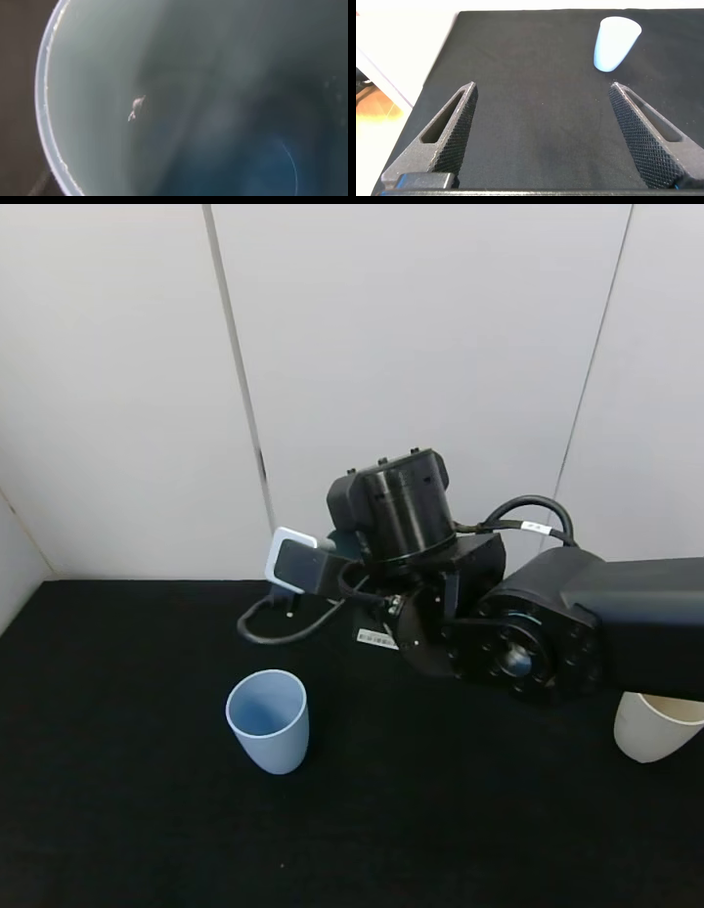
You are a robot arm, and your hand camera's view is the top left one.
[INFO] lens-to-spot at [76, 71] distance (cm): 8.8
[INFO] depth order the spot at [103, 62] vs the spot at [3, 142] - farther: spot at [3, 142]
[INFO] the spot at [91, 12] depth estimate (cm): 8.8
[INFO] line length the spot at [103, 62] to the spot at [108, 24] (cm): 1.0
